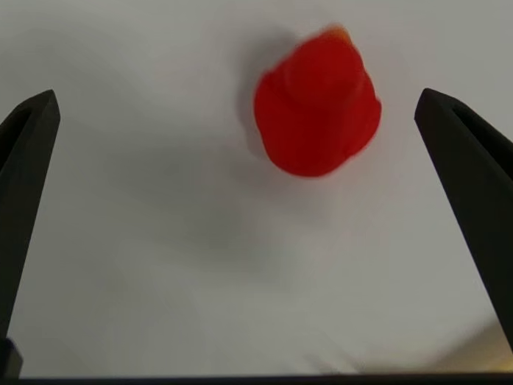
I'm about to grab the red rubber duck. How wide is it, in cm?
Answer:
4.4
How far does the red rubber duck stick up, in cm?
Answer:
3.6
